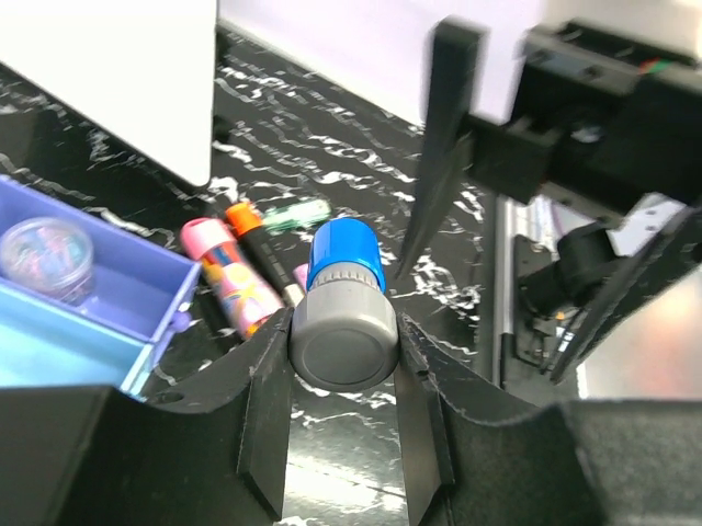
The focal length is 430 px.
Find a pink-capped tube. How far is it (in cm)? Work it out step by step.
Pixel: (249, 301)
Edges: (211, 285), (245, 260)
Size in the image = √((245 − 211)² + (285 − 260)²) = 42 px
Actual size ≈ 3.9 cm
Distance = focal length × actual size / size in the image = 430 × 3.9 / 42 = 39.9 cm
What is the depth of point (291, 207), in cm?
48.7
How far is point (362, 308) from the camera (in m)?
0.119
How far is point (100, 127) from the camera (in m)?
0.341
